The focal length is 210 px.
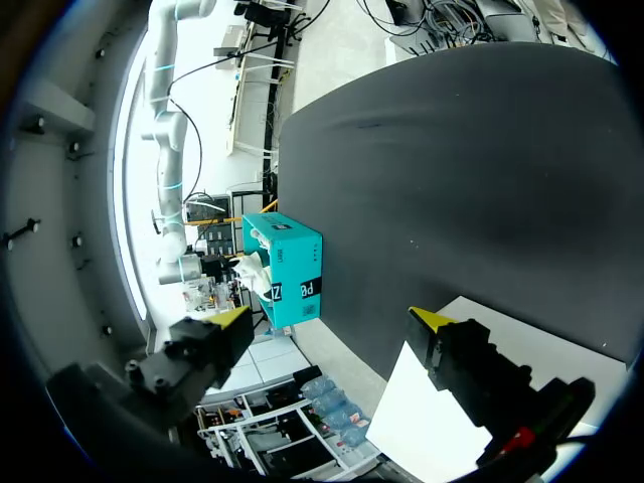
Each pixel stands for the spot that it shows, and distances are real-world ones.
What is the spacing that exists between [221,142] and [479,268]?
11.158 ft

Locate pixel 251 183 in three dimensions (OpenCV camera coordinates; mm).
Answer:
(-1204, -839, 3147)

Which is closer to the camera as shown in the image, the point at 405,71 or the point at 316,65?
the point at 405,71

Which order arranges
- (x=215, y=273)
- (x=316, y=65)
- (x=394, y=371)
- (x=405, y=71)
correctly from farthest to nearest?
(x=316, y=65), (x=215, y=273), (x=405, y=71), (x=394, y=371)

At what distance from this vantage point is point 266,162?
3.158 metres

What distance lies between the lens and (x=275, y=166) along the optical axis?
3045mm

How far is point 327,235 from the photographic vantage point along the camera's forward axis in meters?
0.583

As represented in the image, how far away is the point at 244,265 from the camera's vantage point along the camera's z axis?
69.0cm

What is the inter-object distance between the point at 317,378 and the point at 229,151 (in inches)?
126.95

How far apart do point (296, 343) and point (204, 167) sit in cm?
315.3

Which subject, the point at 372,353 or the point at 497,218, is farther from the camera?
the point at 372,353

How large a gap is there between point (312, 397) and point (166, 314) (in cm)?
292.6

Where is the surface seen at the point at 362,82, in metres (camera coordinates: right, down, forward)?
(0.081, -0.351, 0.384)

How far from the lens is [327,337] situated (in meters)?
2.262

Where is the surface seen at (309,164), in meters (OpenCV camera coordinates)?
(-0.054, -0.221, 0.625)

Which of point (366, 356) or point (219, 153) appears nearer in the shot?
point (366, 356)

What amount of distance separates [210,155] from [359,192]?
10.136ft

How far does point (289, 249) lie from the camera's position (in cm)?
55.1

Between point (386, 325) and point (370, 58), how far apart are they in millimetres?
1778

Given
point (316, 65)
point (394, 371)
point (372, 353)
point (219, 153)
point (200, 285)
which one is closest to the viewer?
point (394, 371)

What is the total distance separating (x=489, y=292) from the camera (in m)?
0.229

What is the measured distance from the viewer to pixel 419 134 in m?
0.301

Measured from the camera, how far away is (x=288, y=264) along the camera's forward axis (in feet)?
1.840
